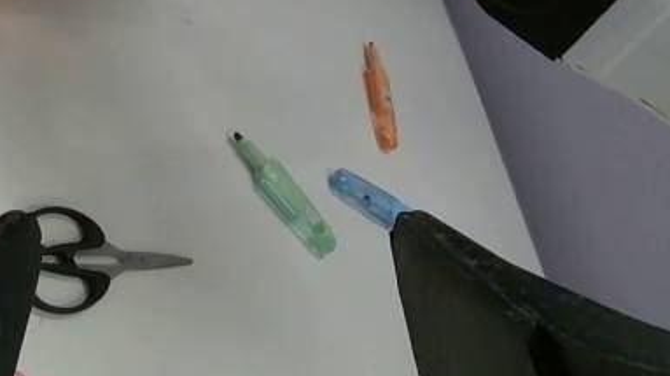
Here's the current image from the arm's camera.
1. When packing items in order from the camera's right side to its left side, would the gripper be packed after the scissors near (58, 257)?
no
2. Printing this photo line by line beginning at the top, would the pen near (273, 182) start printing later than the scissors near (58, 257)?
no
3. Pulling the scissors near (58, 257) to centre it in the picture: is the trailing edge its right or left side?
left
